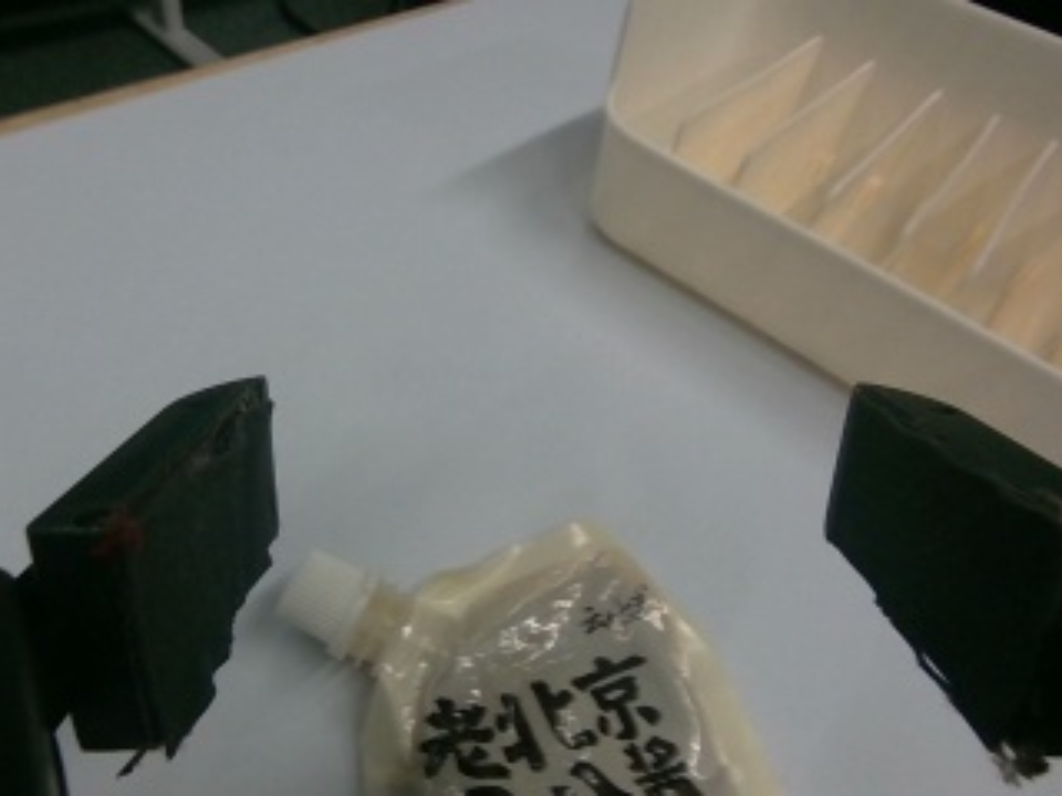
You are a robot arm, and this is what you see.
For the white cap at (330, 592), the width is 18 mm.
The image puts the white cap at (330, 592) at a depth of 159 mm.
